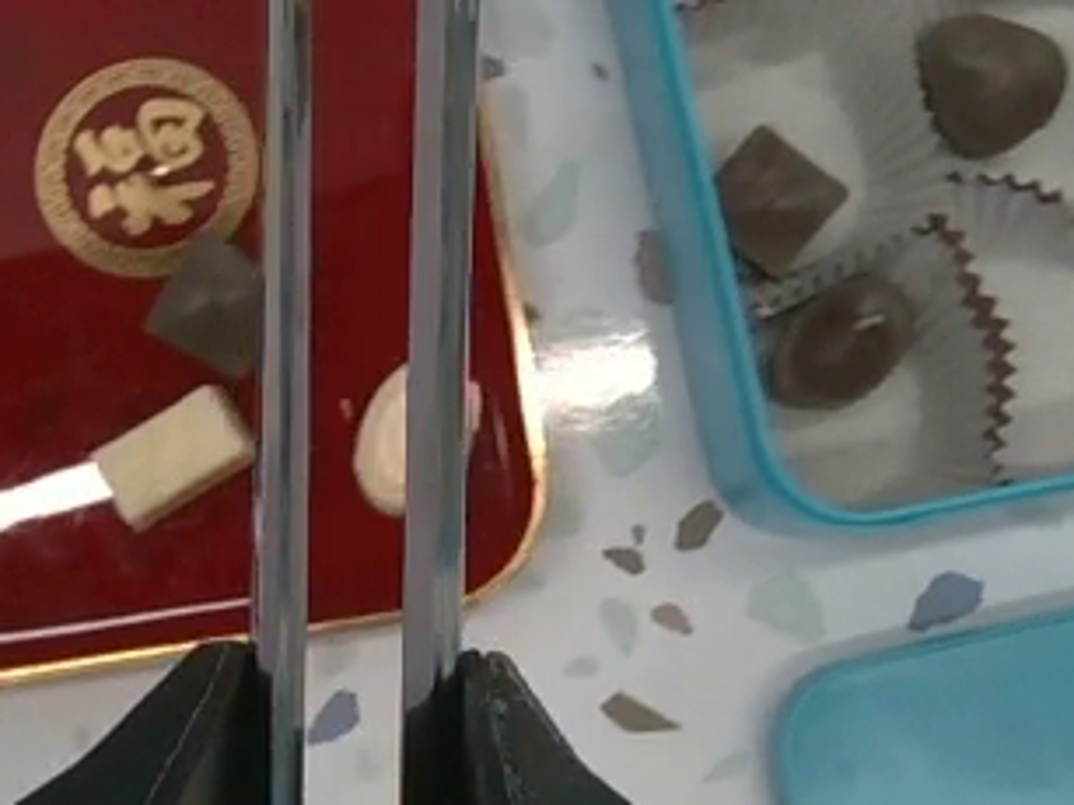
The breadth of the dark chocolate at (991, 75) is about 0.033 metres.
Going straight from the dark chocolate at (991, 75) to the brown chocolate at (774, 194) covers 0.057 metres.
